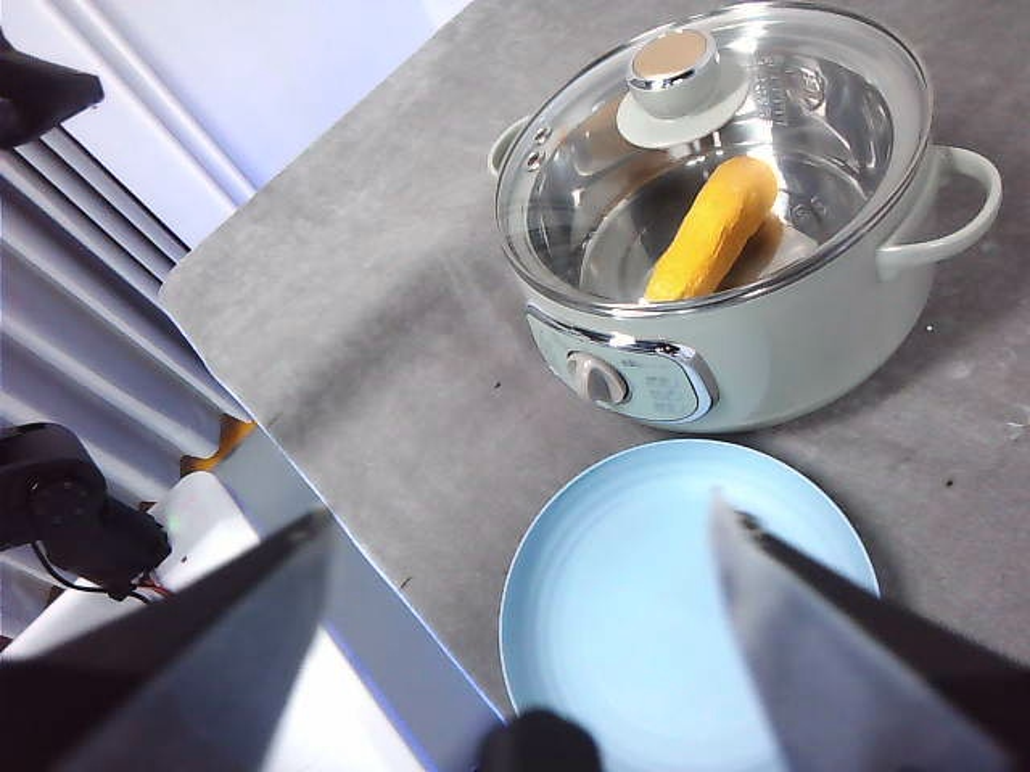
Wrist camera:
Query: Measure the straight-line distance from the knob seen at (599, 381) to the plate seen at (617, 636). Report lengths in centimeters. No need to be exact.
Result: The distance is about 14 cm.
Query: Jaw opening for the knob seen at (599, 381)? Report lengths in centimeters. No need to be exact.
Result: Something like 4 cm.
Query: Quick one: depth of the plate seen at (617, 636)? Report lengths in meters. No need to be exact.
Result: 0.40 m or so.
